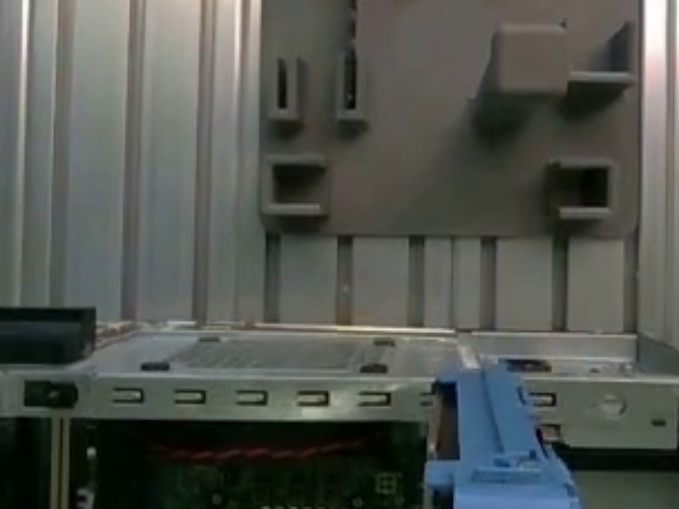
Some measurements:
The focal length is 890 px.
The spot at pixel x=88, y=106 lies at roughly 0.503 m from the camera.
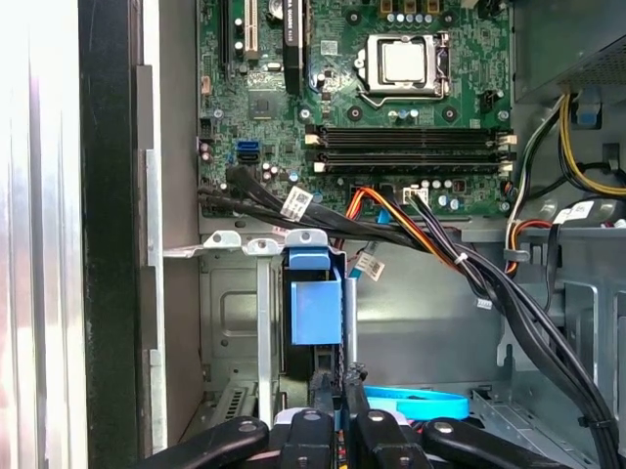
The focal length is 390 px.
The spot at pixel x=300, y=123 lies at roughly 0.297 m from the camera.
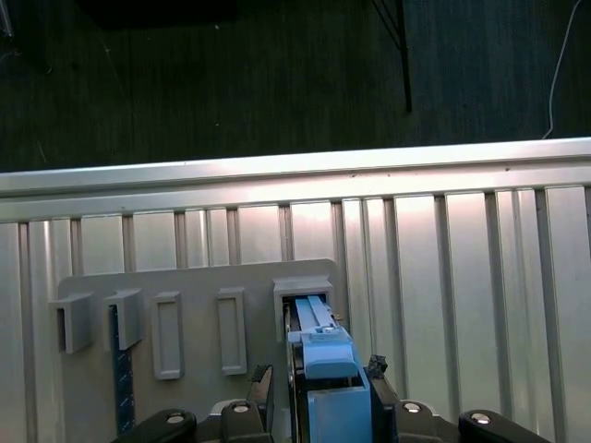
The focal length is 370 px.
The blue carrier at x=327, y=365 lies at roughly 0.120 m from the camera.
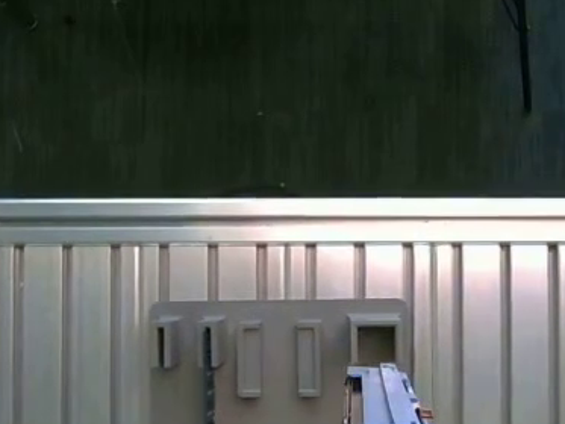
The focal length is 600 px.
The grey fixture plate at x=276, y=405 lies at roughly 0.467 m from the camera.
